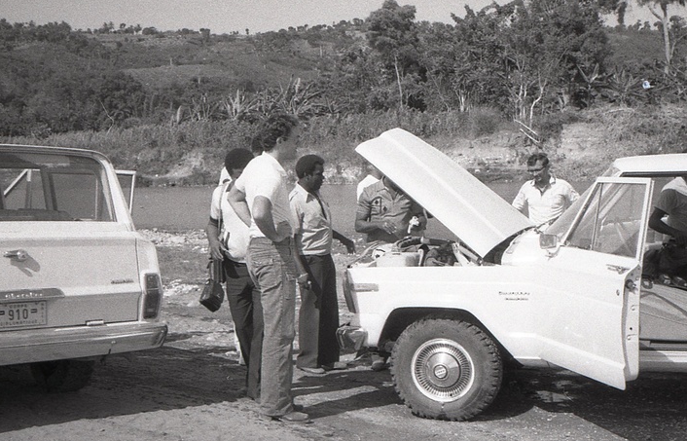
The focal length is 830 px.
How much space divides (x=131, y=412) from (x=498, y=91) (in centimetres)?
3911

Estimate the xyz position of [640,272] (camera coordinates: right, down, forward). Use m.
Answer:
(1.80, 0.31, 4.96)

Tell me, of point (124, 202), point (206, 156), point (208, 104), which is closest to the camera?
point (124, 202)

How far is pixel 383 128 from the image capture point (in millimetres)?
45702

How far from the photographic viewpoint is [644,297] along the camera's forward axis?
6263 millimetres

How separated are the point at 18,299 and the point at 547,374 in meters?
4.26

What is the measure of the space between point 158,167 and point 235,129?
5.06m

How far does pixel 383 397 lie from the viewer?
6.63 meters

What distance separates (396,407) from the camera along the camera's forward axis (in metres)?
6.29

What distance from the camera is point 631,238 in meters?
5.34

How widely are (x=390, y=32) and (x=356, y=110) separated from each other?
5.08 m

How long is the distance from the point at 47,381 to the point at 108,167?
1.78 metres

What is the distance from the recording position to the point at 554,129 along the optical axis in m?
36.9

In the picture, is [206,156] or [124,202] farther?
[206,156]

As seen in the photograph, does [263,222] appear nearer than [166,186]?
Yes

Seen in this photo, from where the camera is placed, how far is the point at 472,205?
6.26 meters

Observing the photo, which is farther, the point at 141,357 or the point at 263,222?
the point at 141,357

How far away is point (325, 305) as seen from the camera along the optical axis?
24.0ft

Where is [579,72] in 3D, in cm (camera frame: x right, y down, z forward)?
(1223, -767, 4234)

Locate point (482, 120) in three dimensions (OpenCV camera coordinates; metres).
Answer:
(6.71, -4.85, 39.86)

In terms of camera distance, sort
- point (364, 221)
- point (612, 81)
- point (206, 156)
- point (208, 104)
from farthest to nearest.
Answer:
point (208, 104) > point (206, 156) > point (612, 81) > point (364, 221)

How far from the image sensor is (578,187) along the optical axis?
1240 inches

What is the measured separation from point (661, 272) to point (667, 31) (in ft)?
146
